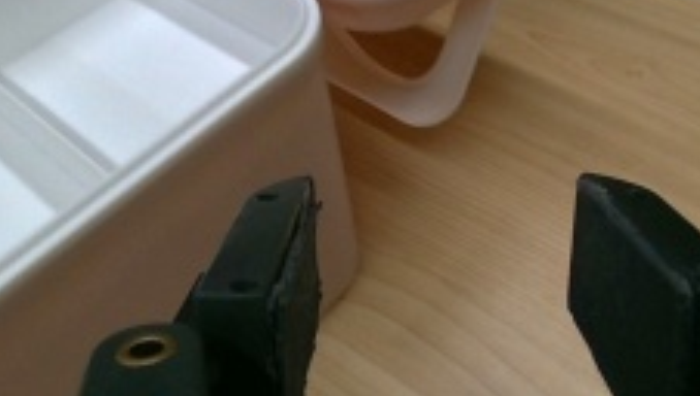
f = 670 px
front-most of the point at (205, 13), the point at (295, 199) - The point at (295, 199).
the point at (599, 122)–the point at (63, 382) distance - 25 centimeters.
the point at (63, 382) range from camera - 18 centimeters.
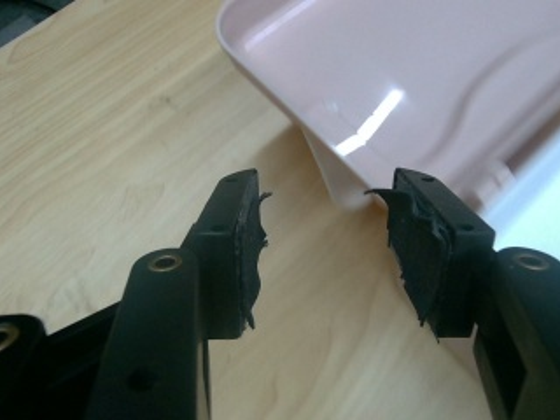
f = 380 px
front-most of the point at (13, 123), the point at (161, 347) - The point at (161, 347).
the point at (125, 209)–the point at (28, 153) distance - 9 centimeters.
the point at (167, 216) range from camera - 28 centimeters.
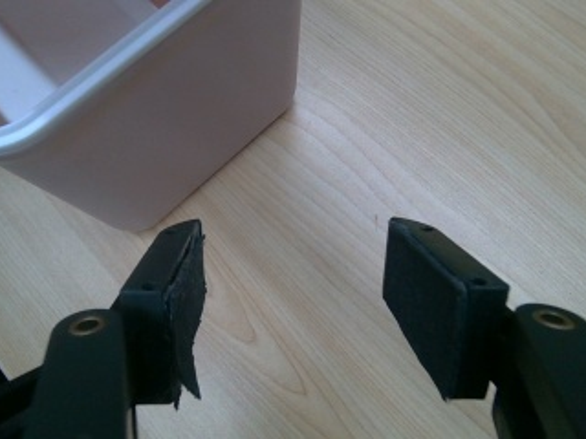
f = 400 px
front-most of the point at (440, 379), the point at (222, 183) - The point at (440, 379).
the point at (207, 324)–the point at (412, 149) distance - 16 centimeters.
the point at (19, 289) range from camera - 23 centimeters.
